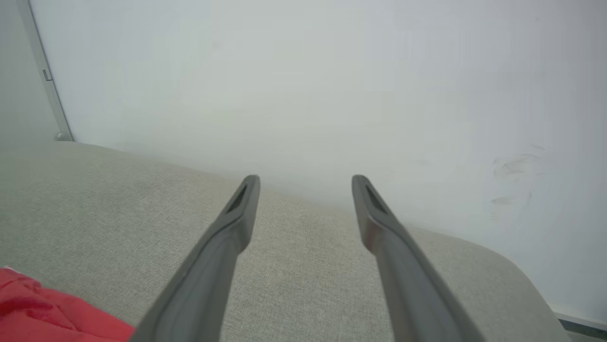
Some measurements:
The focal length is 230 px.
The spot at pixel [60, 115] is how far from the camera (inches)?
about 32.1 inches
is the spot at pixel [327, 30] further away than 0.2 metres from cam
yes
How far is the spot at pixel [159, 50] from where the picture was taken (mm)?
about 610 millimetres
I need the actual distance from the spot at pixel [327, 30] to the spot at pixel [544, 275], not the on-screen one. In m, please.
about 0.829 metres
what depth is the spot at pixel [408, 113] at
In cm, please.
about 51.6 centimetres
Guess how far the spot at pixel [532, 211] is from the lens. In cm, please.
about 52.5 centimetres
